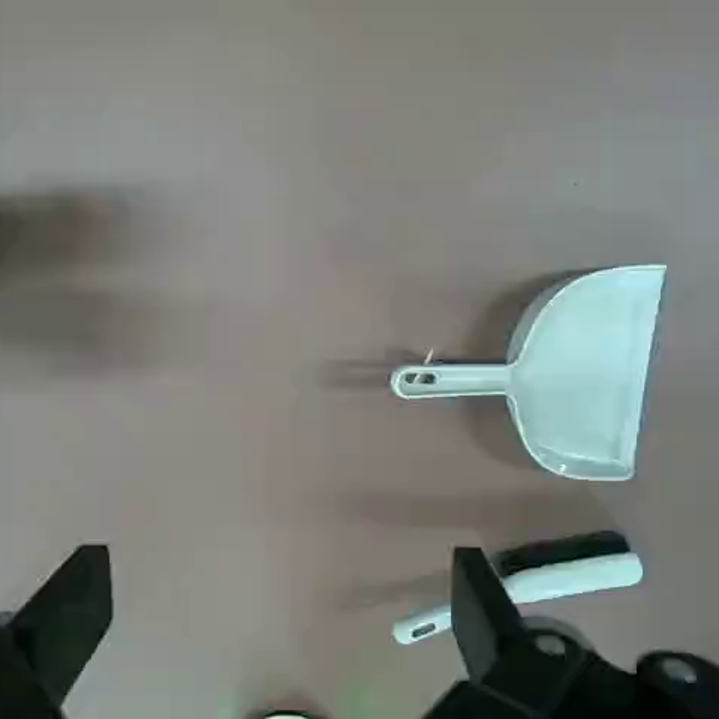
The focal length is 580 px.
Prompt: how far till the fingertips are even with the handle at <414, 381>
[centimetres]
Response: 43.1

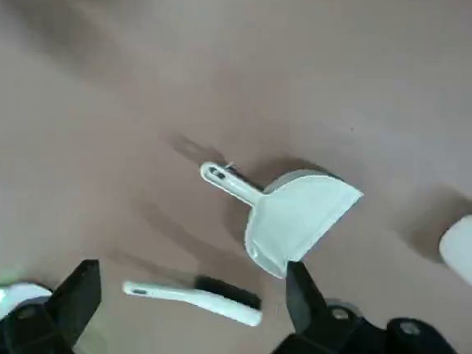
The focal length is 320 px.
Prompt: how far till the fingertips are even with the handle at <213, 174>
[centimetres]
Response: 38.8

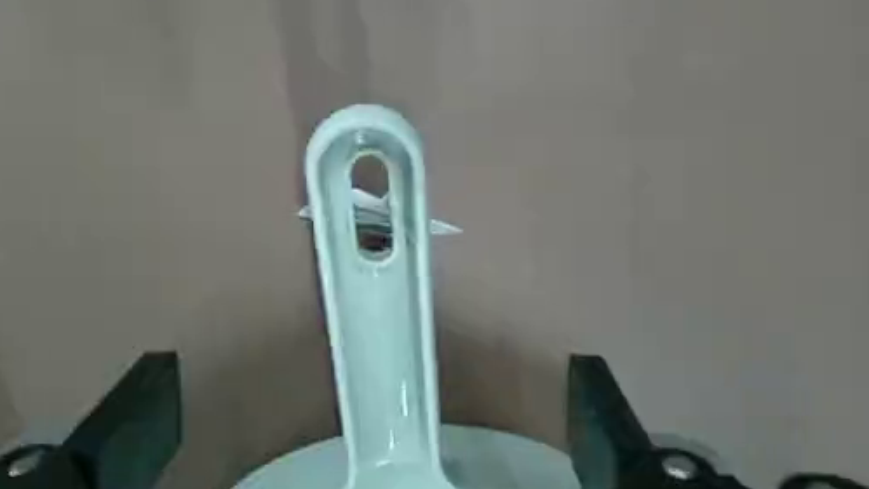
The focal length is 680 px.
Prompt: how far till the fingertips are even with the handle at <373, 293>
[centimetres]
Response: 5.0

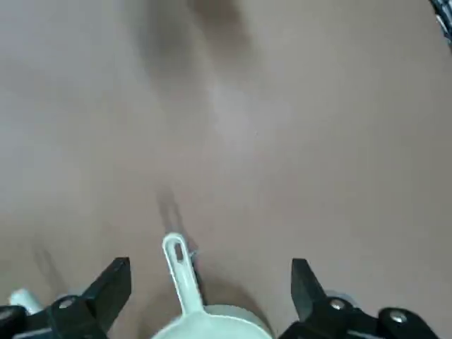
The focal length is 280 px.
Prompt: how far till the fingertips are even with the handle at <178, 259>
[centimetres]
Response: 28.3

